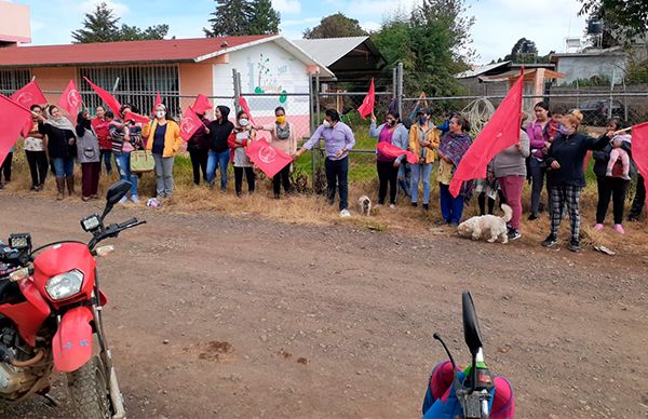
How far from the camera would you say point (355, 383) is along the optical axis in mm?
4258

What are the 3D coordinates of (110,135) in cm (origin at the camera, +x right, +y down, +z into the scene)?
(-380, -132, 1067)

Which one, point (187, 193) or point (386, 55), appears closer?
point (187, 193)

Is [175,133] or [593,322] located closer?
[593,322]

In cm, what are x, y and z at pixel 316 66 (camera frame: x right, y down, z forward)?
(-28, -579, 2422)

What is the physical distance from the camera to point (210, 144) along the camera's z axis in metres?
10.8

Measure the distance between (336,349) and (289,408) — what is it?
94 centimetres

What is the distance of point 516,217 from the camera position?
322 inches

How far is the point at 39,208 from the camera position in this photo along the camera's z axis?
400 inches

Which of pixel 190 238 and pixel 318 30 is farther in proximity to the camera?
pixel 318 30

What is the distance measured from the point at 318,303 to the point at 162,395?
6.48 feet

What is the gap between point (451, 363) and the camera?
2178 millimetres

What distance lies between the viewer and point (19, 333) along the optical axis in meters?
3.32

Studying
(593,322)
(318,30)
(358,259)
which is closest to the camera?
(593,322)

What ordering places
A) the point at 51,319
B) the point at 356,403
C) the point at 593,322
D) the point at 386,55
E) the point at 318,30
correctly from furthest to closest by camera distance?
the point at 318,30 → the point at 386,55 → the point at 593,322 → the point at 356,403 → the point at 51,319

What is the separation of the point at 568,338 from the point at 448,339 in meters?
1.04

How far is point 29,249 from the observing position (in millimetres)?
3439

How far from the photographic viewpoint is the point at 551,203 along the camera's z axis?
7.87 m

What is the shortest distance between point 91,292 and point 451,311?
137 inches

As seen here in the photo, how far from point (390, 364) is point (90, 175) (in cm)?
793

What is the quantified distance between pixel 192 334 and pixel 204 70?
15.5m

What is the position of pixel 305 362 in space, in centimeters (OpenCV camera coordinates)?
(-14, 117, 458)

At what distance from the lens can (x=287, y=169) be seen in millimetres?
10641
